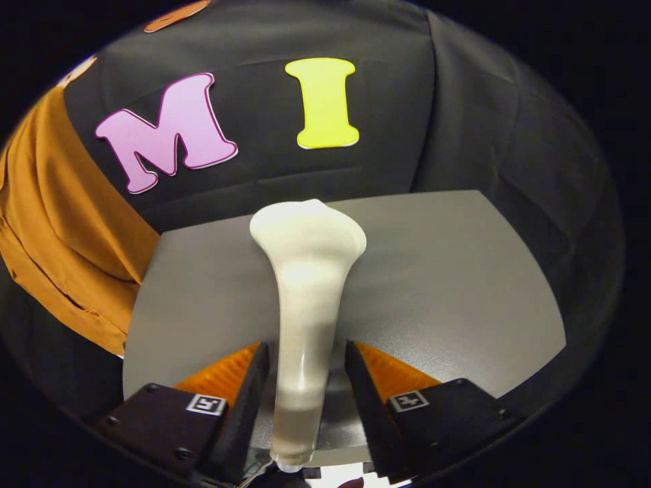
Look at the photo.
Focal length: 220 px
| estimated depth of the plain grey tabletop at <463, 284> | 8 inches. |
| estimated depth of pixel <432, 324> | 7 inches. |
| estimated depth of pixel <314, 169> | 24 inches. |
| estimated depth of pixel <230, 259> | 10 inches. |
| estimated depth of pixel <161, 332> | 7 inches. |
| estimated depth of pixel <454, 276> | 8 inches. |
